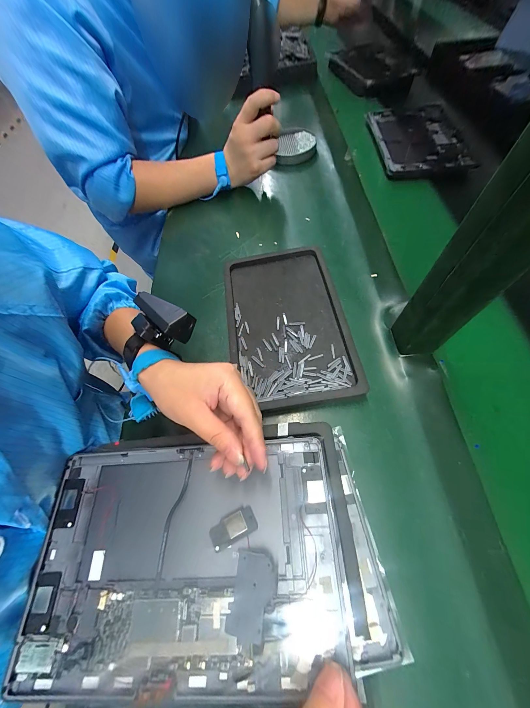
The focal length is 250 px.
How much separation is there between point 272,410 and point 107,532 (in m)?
0.190

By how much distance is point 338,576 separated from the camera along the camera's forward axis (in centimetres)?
20.0

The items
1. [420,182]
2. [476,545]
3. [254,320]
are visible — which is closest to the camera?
[476,545]

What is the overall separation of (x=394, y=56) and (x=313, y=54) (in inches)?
8.53

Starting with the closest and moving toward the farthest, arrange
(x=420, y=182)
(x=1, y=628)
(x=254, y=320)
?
(x=1, y=628) → (x=254, y=320) → (x=420, y=182)

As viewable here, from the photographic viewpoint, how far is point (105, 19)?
1.209 feet

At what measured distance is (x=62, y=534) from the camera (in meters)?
0.230

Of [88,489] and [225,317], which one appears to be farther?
[225,317]

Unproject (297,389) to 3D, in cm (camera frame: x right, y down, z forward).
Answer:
(3.8, 4.2, 29.9)

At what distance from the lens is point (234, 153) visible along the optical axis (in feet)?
1.463

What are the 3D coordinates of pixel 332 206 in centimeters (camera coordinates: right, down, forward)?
(12.4, -27.3, 46.6)

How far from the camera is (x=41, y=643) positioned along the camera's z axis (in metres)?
0.196

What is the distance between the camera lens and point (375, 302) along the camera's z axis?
0.365 meters

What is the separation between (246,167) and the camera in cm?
45.7

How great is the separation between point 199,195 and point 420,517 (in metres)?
0.602

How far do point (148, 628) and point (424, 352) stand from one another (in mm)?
370

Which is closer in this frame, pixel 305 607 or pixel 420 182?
pixel 305 607

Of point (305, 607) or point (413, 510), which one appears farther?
point (413, 510)

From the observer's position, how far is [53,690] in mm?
184

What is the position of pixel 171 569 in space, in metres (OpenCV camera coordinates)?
(-0.078, 0.179, 0.210)

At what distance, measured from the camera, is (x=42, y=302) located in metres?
0.211

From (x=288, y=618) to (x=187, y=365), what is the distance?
0.694 ft

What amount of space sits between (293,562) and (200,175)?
0.592 metres
